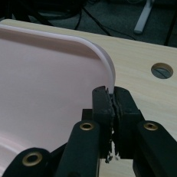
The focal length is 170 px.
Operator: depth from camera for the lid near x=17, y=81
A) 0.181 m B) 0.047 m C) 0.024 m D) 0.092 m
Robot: A) 0.181 m
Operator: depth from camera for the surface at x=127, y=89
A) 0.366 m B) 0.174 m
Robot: A) 0.366 m
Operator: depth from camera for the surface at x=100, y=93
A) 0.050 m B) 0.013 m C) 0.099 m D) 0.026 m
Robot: C) 0.099 m
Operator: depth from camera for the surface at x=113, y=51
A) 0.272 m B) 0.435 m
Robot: B) 0.435 m
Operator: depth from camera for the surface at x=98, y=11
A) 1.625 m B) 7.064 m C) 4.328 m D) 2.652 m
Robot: A) 1.625 m
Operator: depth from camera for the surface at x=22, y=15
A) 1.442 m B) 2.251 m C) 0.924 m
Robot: A) 1.442 m
